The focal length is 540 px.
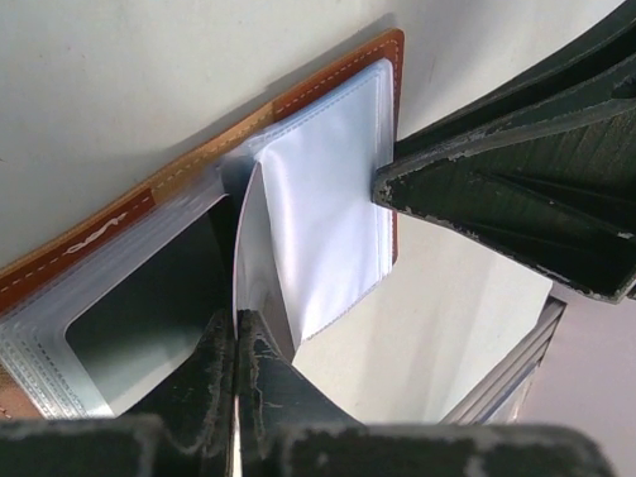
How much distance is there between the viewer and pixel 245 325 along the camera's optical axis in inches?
4.99

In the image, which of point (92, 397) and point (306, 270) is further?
point (306, 270)

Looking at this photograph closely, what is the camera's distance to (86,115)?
0.11m

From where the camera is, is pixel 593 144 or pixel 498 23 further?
pixel 498 23

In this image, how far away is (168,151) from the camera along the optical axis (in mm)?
130

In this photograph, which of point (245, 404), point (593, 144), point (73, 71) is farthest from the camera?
point (593, 144)

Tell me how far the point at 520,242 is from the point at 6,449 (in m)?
0.17

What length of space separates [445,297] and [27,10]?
27.6cm

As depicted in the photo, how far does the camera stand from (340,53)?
167mm

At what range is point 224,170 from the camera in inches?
5.71

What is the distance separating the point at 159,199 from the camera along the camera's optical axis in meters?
0.13

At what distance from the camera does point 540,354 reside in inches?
24.70

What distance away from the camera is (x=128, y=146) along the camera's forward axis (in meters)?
0.12

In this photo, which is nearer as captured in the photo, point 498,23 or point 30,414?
point 30,414

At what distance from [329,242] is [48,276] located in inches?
3.82

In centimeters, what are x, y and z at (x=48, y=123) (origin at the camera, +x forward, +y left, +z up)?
(10.4, 5.4, 2.3)

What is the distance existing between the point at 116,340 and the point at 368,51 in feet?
0.38

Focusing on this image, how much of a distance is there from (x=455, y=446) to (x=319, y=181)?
14.3cm

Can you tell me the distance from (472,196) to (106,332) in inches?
4.70

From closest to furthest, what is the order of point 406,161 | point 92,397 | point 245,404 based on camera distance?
point 245,404 → point 92,397 → point 406,161

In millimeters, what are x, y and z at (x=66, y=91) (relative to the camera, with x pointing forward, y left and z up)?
(104, 51, 30)

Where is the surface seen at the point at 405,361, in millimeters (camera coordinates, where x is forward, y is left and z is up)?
(320, -49, -71)

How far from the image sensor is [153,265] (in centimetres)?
12.7
